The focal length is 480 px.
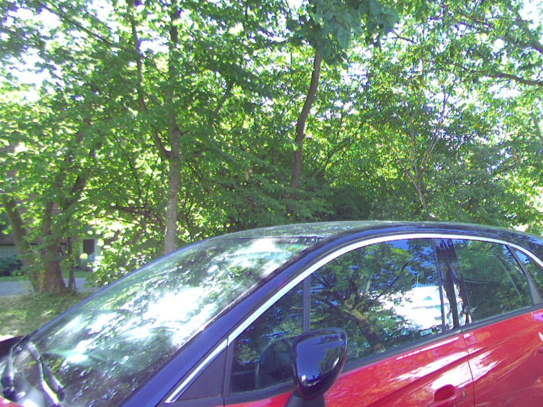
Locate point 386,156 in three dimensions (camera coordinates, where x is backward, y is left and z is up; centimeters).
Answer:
(-1236, -302, 117)

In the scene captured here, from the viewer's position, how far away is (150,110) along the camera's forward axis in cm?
506

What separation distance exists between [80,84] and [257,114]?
5.89ft

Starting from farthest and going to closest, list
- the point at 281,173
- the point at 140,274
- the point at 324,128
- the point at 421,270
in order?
the point at 324,128
the point at 281,173
the point at 421,270
the point at 140,274

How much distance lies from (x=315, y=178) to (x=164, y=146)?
440 cm

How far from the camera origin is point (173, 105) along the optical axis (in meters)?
5.29

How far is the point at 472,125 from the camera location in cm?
956

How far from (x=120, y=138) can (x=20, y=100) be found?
12.1 ft

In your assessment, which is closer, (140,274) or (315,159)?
(140,274)

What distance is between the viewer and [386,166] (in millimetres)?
13609

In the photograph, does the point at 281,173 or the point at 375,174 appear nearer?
the point at 281,173

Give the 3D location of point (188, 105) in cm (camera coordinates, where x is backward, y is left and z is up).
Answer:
(-522, 84, 98)

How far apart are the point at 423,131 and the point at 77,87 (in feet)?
25.9

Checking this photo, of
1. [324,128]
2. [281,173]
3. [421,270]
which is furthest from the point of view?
[324,128]

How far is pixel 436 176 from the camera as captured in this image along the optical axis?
8.23m

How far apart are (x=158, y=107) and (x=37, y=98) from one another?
16.7ft

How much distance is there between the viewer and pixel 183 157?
6.44 meters

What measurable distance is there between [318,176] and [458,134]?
323 centimetres

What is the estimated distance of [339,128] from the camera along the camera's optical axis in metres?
10.8

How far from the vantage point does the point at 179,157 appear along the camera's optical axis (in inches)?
235

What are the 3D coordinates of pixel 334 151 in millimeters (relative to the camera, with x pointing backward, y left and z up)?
(-12440, -1662, 1291)

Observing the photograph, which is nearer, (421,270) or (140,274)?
(140,274)

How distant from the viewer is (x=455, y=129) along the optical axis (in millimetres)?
10222
